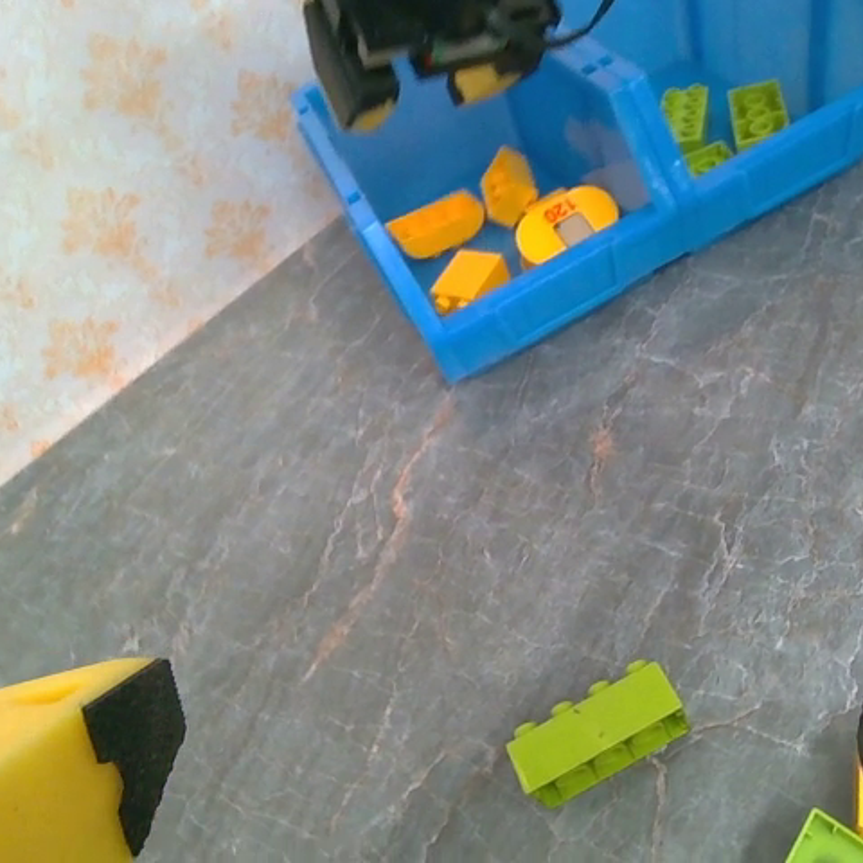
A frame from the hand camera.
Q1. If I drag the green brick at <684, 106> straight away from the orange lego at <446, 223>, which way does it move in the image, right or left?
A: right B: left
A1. A

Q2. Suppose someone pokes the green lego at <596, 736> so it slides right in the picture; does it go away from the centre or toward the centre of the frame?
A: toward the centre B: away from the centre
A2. B

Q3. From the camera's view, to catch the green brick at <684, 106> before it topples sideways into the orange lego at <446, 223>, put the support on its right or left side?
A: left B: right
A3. A

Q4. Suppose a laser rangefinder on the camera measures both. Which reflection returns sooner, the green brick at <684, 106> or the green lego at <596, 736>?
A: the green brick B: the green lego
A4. B

